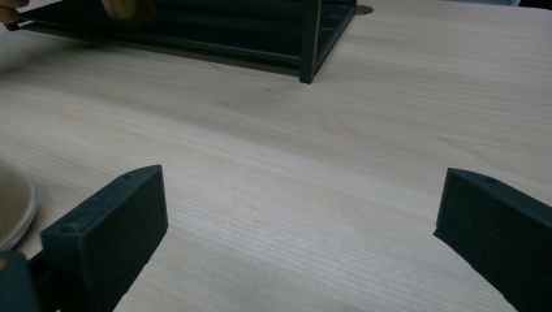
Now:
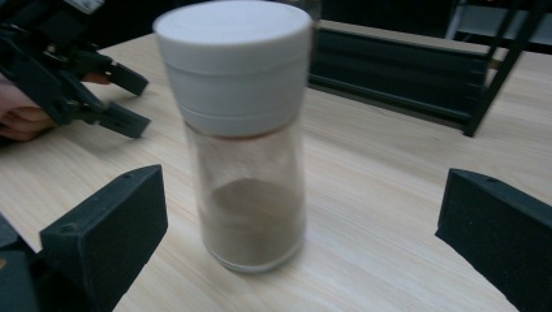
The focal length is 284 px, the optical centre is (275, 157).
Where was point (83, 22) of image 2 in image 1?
moved
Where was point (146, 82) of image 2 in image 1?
out of view
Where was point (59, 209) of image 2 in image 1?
out of view
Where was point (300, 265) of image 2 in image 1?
hidden
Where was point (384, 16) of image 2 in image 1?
out of view
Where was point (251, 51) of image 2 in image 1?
out of view
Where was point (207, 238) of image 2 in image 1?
out of view
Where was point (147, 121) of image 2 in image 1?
out of view
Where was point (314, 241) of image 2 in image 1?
hidden
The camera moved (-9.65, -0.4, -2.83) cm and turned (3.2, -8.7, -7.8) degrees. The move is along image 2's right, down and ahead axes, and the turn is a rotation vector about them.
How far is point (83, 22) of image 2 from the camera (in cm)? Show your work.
In image 1: it moved, so can't triangulate
Estimated depth ≈ 22.3 cm
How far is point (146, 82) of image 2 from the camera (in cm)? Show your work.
In image 1: out of view, so can't triangulate
Estimated depth ≈ 33.4 cm
